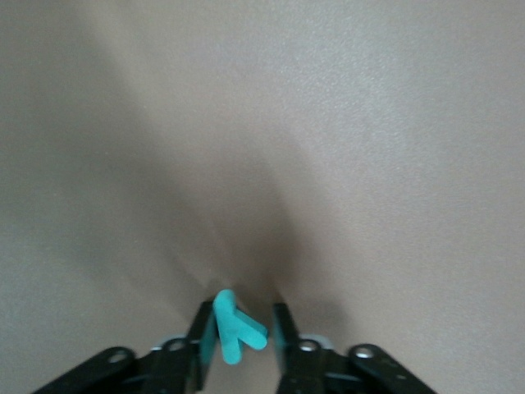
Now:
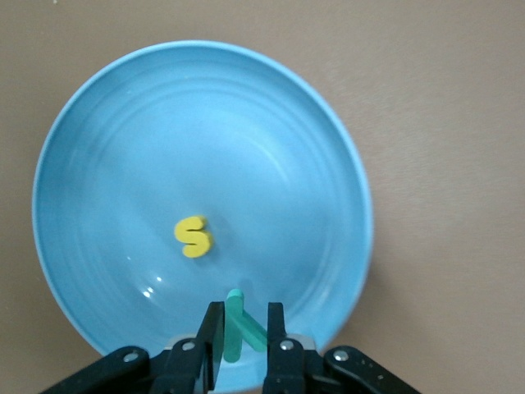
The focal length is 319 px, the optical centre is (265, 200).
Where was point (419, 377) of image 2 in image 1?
out of view
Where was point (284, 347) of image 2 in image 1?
on the gripper
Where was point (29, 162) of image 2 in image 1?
out of view
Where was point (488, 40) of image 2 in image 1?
out of view
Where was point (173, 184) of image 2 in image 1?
out of view
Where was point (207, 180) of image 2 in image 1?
out of view
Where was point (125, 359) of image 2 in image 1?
on the gripper
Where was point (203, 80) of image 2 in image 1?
out of view
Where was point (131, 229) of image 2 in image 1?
out of view
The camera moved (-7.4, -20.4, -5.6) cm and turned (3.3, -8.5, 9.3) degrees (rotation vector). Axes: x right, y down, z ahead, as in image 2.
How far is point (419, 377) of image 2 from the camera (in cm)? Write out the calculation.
Match in image 1: out of view, so can't triangulate
Depth by eye ≈ 18.8 cm
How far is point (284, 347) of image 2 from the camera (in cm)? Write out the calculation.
Match in image 1: it moves with the camera, so can't triangulate
Depth by eye ≈ 11.6 cm
